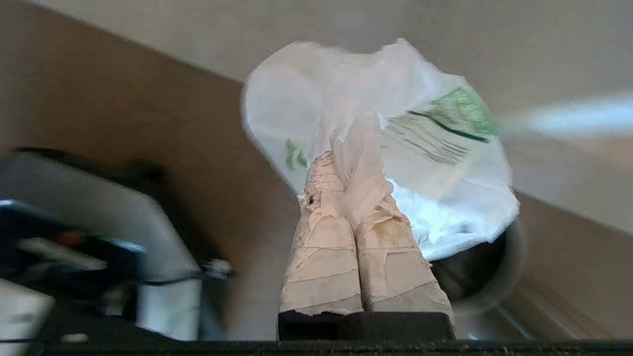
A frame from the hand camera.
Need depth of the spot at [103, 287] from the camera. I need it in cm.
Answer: 57.9 centimeters
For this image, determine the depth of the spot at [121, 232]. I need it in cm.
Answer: 55.6 centimeters
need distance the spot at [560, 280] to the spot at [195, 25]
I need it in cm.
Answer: 111.7 centimeters
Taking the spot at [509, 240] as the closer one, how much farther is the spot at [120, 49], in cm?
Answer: 21.5 centimeters
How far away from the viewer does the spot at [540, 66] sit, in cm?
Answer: 77.0 centimeters
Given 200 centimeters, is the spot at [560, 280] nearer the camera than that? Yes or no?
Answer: yes
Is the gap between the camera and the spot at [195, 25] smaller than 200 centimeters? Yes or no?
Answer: yes
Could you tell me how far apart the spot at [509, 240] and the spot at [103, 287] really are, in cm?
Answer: 72.3 centimeters
